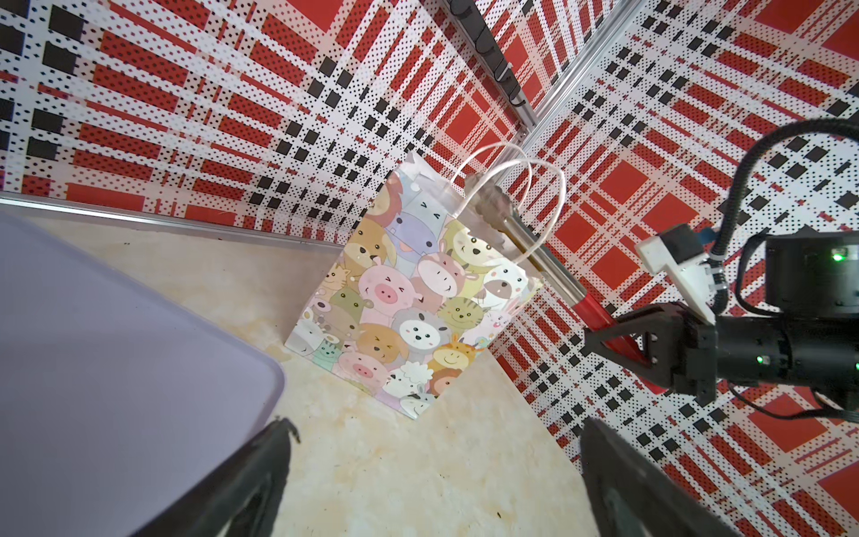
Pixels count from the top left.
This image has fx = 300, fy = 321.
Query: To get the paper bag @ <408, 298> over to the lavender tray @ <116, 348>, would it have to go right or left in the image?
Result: left
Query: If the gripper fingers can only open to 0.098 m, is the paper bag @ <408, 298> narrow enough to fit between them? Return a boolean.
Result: false
